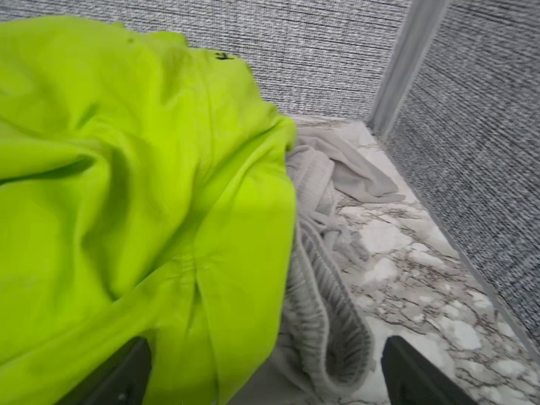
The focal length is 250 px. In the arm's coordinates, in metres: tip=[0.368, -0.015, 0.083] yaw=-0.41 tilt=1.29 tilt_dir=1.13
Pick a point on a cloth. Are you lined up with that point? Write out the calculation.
Cloth: at (109, 190)
Going straight down, the gripper lands at: (261, 367)
Offset right in the image ≈ -0.076 m
Offset up in the image ≈ 0.056 m
Image right, in the arm's axes = (cos(yaw), sin(yaw)) = (cos(-0.41), sin(-0.41)) = (0.917, -0.399)
Image up, in the arm's axes = (-sin(yaw), cos(yaw)) = (0.399, 0.917)
Move = offset right × image right + offset up × image up = -0.076 × (0.917, -0.399) + 0.056 × (0.399, 0.917) = (-0.047, 0.082) m
New position = tip + move = (0.368, -0.015) + (-0.047, 0.082) = (0.321, 0.067) m
Distance to move = √((-0.047)² + 0.082²) = 0.095 m
Lined up (within 0.02 m)? 0.095 ≥ 0.02, so no
